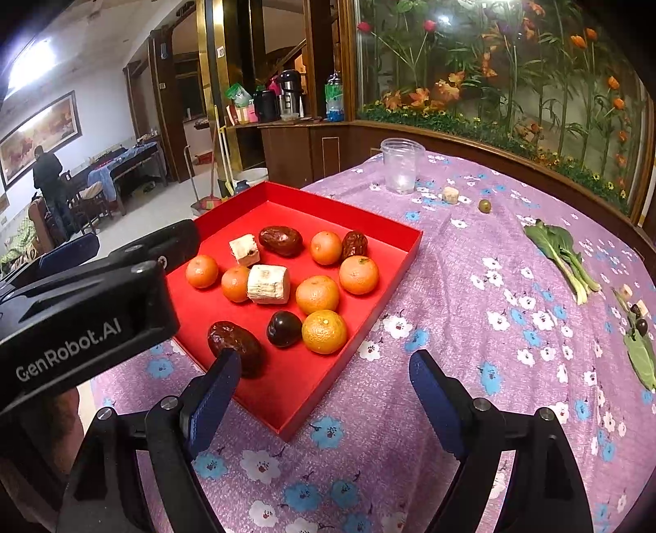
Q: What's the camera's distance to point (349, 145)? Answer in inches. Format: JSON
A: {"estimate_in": 53.9}
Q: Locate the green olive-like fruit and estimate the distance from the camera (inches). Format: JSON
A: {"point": [484, 205], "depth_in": 13.8}
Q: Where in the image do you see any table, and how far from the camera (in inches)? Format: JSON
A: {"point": [492, 348], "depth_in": 7.1}
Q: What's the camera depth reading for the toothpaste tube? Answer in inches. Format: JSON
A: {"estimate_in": null}
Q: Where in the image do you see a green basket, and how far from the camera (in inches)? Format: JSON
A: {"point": null, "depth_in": null}
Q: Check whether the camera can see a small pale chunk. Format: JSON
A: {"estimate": true}
